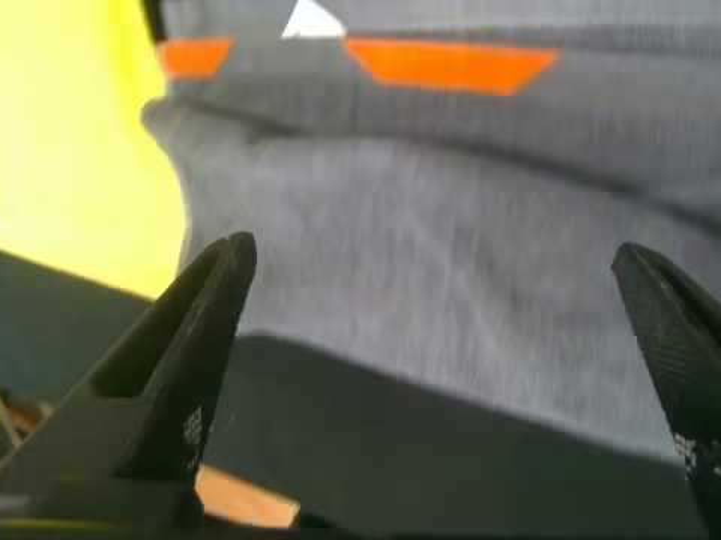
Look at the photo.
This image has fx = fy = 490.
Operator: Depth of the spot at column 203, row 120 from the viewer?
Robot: 28.3cm
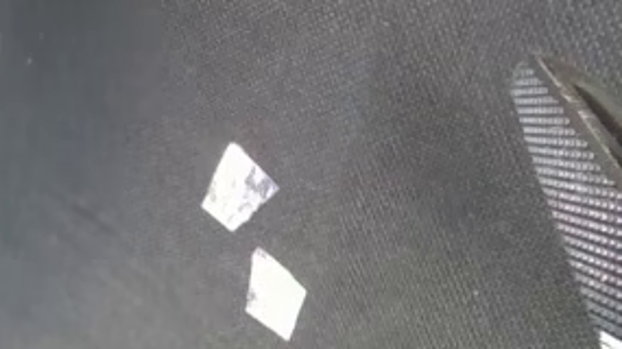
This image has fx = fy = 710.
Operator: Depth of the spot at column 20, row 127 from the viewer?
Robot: 27.3cm
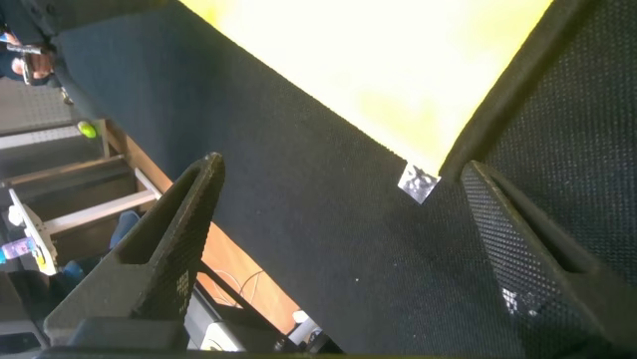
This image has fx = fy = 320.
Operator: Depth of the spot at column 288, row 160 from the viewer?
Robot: 24.6cm
